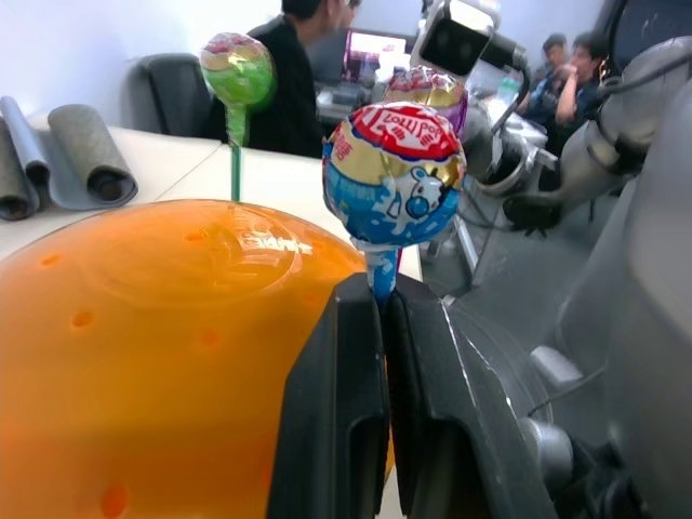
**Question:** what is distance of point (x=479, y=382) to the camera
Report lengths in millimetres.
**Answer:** 65mm.

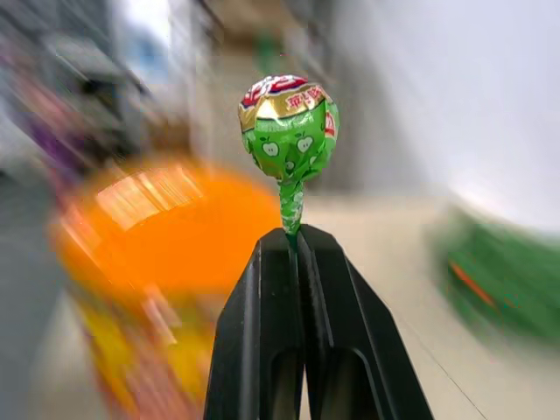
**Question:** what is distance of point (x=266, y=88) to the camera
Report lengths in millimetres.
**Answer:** 89mm.

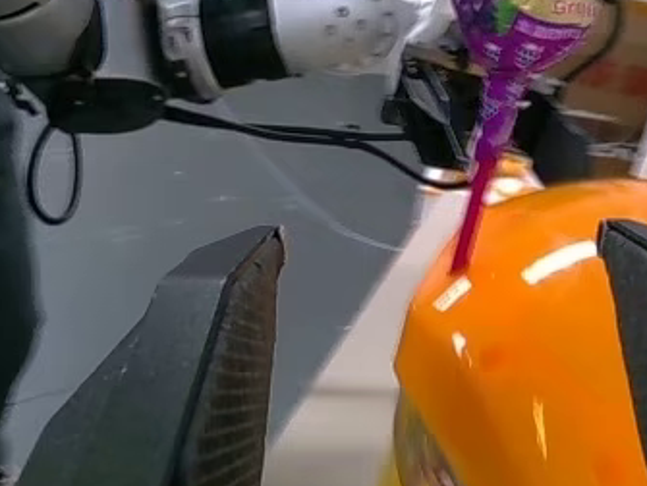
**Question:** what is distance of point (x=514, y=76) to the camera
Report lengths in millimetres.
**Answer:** 147mm.

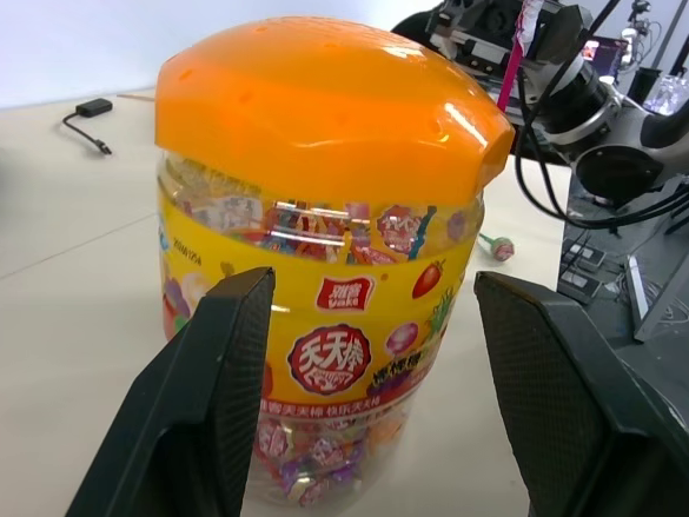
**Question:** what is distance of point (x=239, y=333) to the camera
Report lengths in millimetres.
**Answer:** 73mm.

